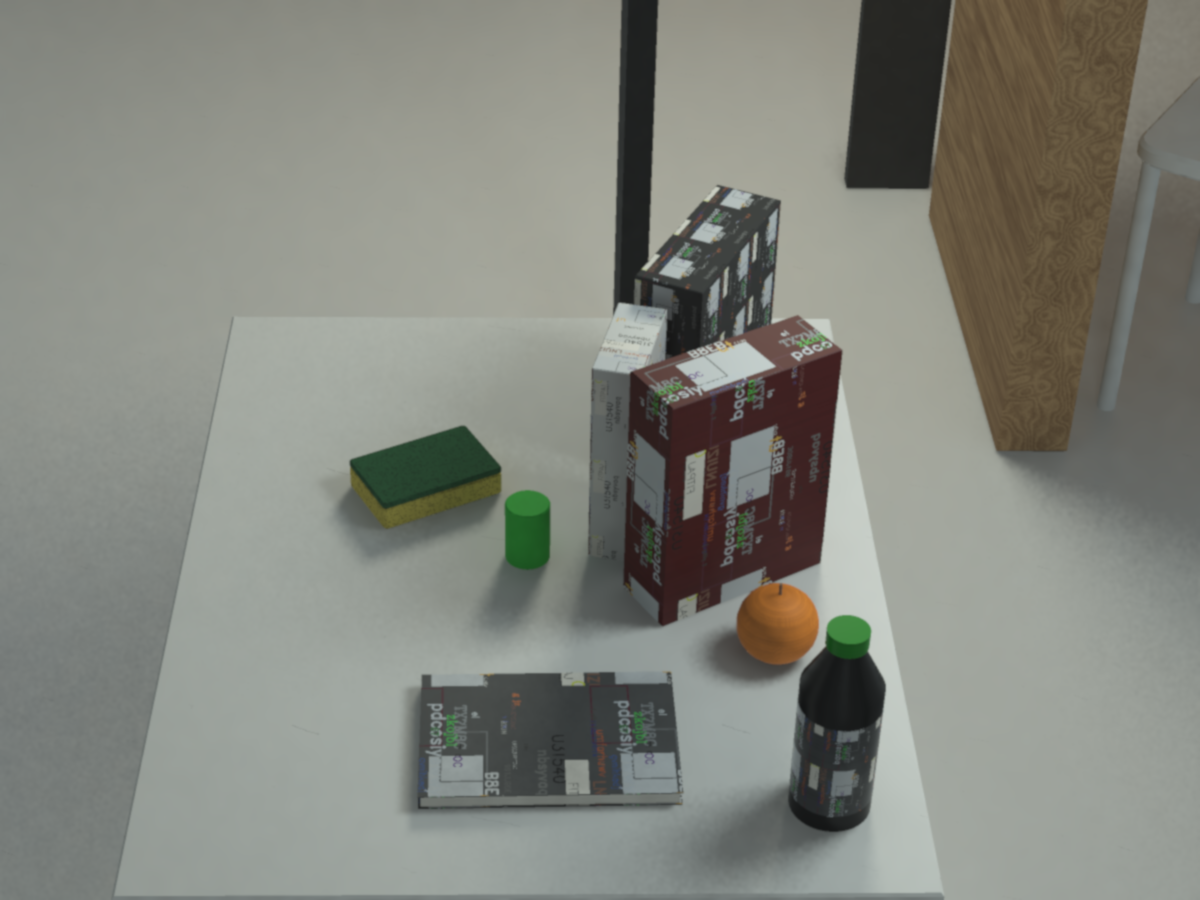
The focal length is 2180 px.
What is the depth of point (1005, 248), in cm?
323.6
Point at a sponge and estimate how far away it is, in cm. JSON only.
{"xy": [425, 476], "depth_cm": 182.1}
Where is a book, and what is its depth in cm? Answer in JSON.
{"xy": [548, 740], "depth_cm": 159.1}
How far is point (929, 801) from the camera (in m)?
2.706
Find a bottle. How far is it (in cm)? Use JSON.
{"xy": [837, 730], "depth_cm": 148.2}
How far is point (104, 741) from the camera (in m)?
2.763
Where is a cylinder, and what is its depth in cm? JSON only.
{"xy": [527, 529], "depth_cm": 174.2}
